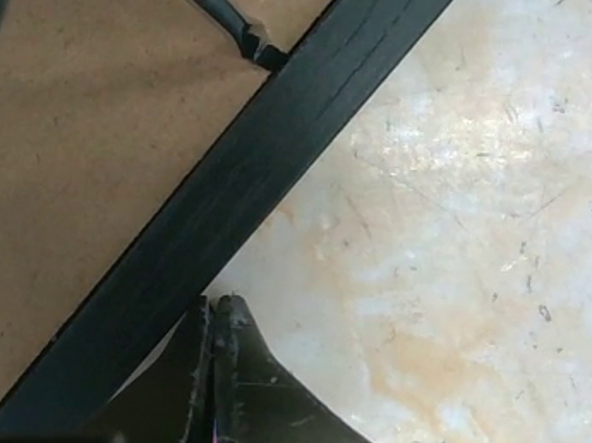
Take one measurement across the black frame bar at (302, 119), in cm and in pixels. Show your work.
Real span ≈ 1.6 cm
Edges: (263, 86), (328, 142)
Apparent span = √((328 - 263)² + (142 - 86)²) = 86 px
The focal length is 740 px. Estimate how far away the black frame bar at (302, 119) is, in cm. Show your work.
Distance = focal length × real span / apparent span = 740 × 1.6 / 86 = 13.8 cm
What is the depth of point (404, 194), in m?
0.146
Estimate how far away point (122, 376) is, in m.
0.151
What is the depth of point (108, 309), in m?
0.148
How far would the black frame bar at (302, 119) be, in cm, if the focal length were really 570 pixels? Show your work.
Distance = focal length × real span / apparent span = 570 × 1.6 / 86 = 10.6 cm
